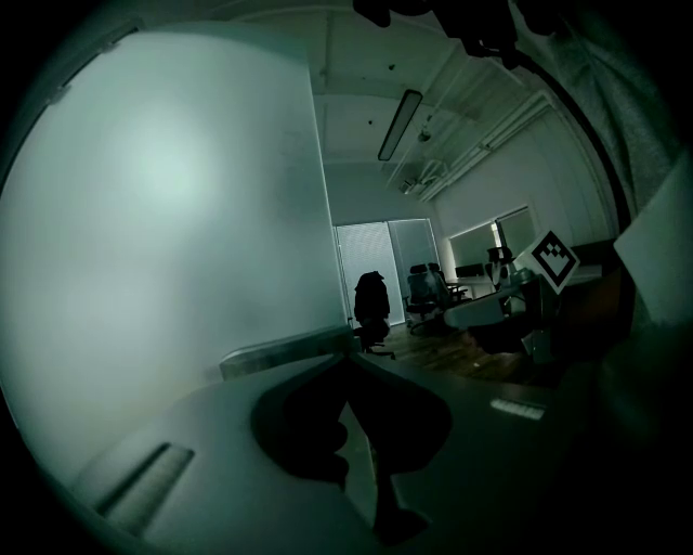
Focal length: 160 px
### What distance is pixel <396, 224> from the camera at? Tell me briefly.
The camera sees pixel <396, 224> at a depth of 3438 millimeters.

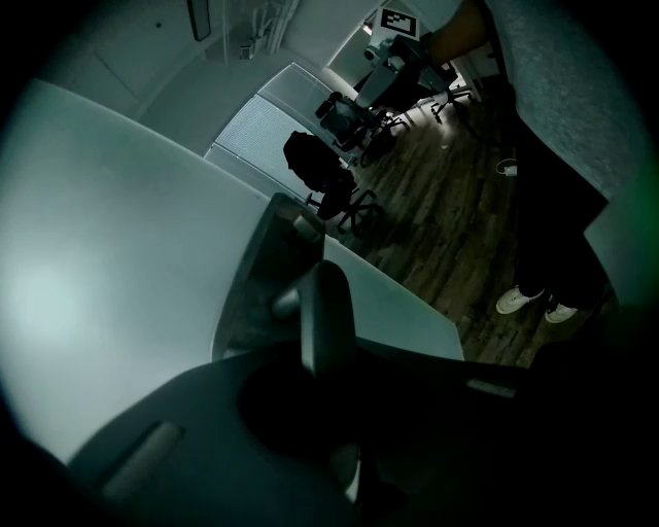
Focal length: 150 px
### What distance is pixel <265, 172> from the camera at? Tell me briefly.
The camera sees pixel <265, 172> at a depth of 2248 millimeters.

